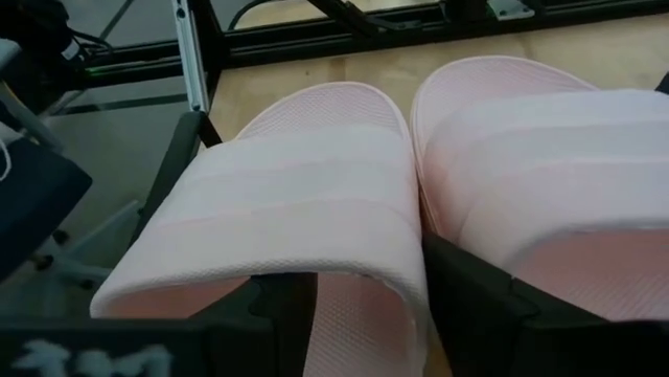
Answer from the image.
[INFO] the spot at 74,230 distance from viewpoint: 151.8 cm
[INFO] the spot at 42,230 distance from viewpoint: 93.6 cm
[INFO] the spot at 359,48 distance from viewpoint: 50.3 cm
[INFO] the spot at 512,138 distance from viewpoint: 11.0 cm
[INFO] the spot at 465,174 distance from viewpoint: 11.0 cm
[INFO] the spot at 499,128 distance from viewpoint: 11.6 cm
